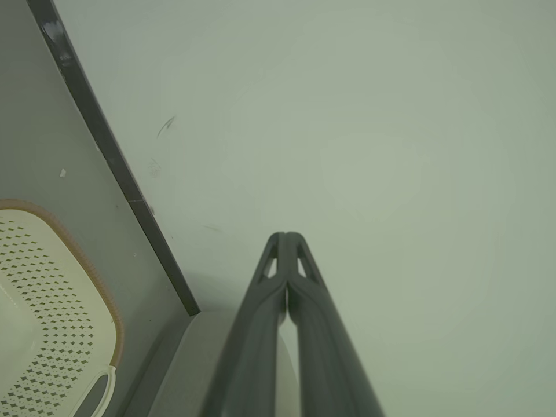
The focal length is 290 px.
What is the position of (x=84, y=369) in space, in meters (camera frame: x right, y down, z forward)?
(-0.284, 0.237, 0.421)

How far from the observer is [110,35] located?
490mm

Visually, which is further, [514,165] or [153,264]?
[153,264]

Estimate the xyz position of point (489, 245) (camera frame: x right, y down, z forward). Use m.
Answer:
(0.451, 0.081, 0.581)

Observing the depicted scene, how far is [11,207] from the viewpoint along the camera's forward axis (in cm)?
31.7

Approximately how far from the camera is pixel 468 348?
0.76 meters

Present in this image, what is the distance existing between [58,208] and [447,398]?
122.2 cm

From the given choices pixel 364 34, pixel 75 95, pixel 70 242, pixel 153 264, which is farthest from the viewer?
pixel 153 264

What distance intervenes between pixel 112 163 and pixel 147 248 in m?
0.23

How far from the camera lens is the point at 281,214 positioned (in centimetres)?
63.8

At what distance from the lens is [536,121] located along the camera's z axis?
1.443 feet

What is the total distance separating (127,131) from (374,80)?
1.612ft

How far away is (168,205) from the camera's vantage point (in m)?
0.68

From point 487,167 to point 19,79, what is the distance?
32.48 inches

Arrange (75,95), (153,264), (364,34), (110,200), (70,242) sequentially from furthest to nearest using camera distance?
(153,264) > (110,200) > (75,95) > (364,34) > (70,242)

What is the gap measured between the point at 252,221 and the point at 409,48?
17.87 inches

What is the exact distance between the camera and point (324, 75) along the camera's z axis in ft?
1.54

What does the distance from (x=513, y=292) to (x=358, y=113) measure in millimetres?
566

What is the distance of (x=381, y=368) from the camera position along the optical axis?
0.88 meters

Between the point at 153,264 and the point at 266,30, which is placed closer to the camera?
the point at 266,30

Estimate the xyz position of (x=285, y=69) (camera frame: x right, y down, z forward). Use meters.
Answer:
(0.013, -0.236, 0.477)

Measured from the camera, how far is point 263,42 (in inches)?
18.06
